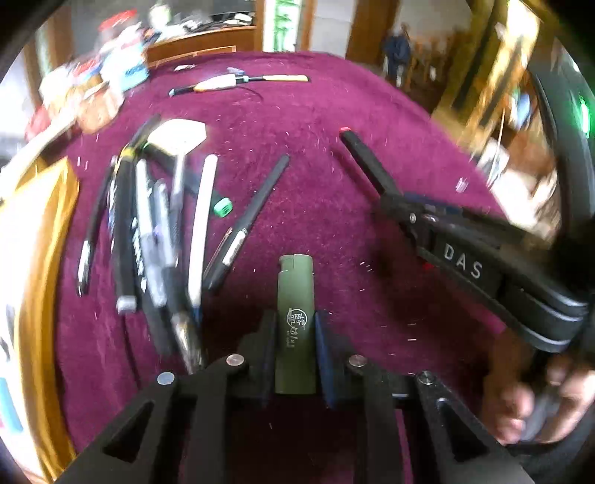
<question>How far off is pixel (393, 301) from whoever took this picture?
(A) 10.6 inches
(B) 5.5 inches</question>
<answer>(B)</answer>
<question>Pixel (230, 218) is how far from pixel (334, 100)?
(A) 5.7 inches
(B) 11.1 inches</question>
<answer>(B)</answer>
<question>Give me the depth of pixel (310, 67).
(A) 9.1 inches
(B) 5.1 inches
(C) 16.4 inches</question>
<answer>(C)</answer>
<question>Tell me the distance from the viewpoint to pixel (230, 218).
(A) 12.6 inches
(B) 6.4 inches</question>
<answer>(B)</answer>
